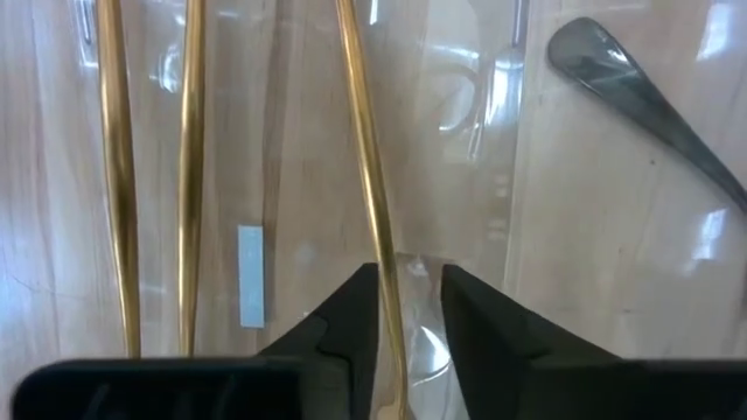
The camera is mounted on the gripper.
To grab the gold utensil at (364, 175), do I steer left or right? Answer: Pretty sure it's left.
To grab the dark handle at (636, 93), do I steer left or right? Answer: Pretty sure it's right.
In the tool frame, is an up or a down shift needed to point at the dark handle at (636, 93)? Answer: In the tool frame, pointing straight at the dark handle at (636, 93) requires the gripper to move up.
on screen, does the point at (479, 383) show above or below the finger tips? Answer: In the photo, the point at (479, 383) is below the finger tips.
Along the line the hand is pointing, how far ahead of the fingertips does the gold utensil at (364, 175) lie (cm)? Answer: About 3.2 centimetres along the axis.
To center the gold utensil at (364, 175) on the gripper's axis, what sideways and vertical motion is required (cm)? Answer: It's 1.4 centimetres left and 2.3 centimetres up in the gripper's frame.
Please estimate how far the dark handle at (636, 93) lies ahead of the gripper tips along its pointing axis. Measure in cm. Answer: Around 3.3 centimetres to go.
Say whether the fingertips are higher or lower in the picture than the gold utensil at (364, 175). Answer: In the picture, the fingertips appear lower than the gold utensil at (364, 175).
